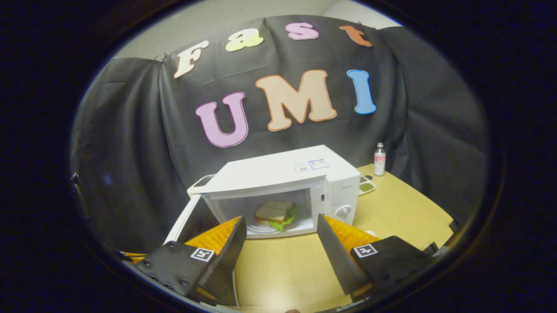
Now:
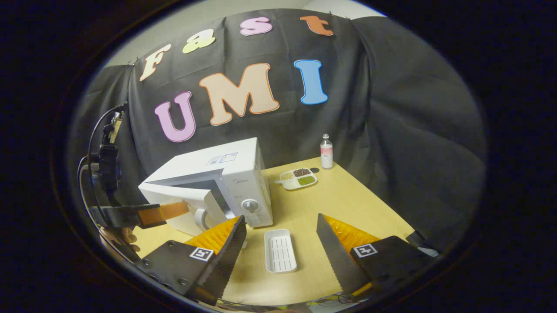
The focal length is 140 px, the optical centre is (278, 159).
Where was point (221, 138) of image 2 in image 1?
[279, 144]
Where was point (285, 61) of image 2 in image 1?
[338, 70]
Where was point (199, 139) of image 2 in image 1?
[249, 145]
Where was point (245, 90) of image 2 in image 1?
[305, 96]
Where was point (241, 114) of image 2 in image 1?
[300, 120]
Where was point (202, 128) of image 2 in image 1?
[255, 133]
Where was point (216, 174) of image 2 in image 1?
[313, 182]
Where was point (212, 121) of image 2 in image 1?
[269, 125]
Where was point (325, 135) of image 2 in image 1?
[380, 144]
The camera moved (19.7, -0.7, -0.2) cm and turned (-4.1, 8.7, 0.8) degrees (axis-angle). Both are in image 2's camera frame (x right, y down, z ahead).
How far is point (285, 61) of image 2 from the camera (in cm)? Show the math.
In image 1: (338, 70)
Lens distortion: too large to triangulate
Depth by eye ≈ 54.4 cm
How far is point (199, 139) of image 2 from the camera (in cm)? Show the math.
In image 1: (249, 145)
Lens distortion: too large to triangulate
Depth by eye ≈ 68.0 cm
